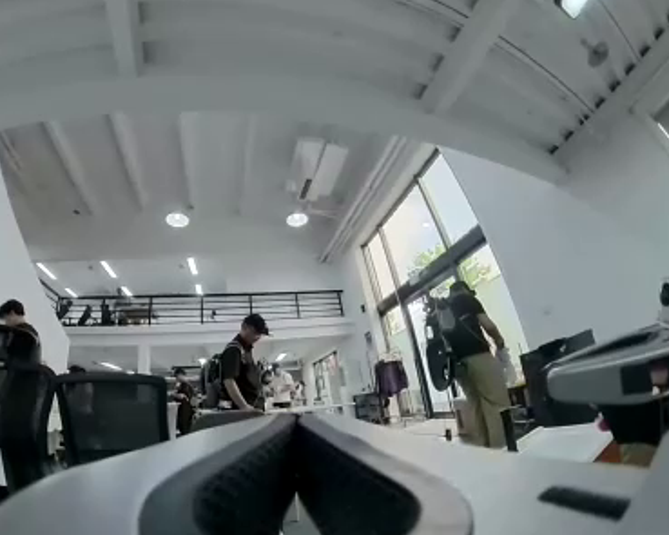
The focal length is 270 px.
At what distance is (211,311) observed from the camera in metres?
6.171

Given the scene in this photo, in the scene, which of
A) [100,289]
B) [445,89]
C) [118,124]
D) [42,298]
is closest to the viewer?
[445,89]

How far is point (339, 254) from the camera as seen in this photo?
7.651 m

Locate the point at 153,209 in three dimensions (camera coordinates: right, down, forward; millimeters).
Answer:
(-4583, -1563, 6014)

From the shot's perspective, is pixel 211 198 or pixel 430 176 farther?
pixel 211 198

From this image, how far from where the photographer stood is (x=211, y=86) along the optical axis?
3.955 ft

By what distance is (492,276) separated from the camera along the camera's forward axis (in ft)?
12.847

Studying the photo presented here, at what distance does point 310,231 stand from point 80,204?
238.43 inches

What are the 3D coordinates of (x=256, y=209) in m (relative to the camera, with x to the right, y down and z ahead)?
(-2.018, -1.549, 6.902)

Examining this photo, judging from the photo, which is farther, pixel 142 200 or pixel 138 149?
pixel 142 200

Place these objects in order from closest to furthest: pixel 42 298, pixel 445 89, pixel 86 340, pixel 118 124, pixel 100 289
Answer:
pixel 445 89
pixel 42 298
pixel 118 124
pixel 86 340
pixel 100 289

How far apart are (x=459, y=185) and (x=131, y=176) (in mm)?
6378

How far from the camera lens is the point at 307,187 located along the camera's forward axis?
537.6 cm

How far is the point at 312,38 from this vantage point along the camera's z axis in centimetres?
132.5

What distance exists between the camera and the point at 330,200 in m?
6.931

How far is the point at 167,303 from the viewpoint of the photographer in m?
5.806

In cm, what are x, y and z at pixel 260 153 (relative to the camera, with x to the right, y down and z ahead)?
(-154.0, -247.6, 549.6)

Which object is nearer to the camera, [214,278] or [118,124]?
[118,124]

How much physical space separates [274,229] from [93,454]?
6952mm

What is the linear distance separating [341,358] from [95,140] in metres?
7.580

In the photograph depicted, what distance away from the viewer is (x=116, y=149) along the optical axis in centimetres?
427.9

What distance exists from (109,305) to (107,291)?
0.485 meters

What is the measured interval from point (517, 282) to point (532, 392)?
148.2cm
